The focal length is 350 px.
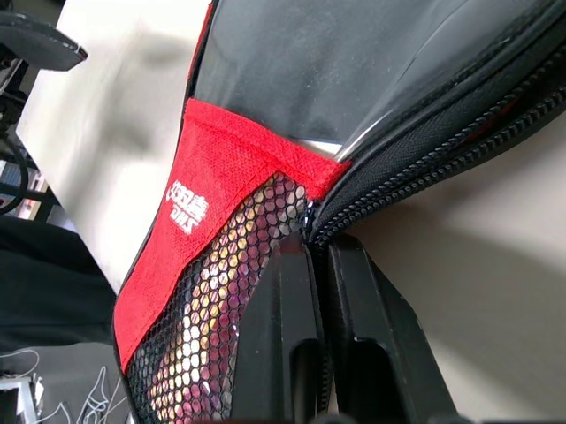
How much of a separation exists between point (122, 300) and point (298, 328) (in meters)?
0.120

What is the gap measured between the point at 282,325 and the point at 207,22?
15.8cm

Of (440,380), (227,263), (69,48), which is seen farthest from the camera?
(69,48)

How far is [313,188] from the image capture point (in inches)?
3.59

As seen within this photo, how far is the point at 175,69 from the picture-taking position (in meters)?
0.225

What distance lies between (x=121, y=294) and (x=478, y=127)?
0.154 metres

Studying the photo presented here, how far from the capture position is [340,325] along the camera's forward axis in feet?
0.212

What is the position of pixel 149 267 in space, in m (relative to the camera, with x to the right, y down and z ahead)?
(-0.054, 0.023, 0.145)

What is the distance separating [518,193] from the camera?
8.3 cm

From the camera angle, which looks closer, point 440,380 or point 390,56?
point 440,380

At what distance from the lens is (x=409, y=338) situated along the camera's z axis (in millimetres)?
61

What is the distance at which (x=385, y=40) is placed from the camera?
9.6 centimetres

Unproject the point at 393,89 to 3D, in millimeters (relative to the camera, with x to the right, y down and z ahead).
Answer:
(27, -28, 81)

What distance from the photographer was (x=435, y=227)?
94mm

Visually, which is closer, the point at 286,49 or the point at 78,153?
the point at 286,49

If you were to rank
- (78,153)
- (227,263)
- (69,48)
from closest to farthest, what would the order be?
(227,263)
(69,48)
(78,153)

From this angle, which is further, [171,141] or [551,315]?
[171,141]

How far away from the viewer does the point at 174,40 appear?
234 mm

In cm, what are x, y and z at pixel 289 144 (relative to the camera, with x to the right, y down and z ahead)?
(0.3, -2.0, 10.6)

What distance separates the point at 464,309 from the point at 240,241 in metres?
0.065

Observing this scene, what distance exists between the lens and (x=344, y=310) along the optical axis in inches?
2.56

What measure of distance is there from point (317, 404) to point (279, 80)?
10.2 cm

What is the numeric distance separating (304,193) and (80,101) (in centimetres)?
32.2
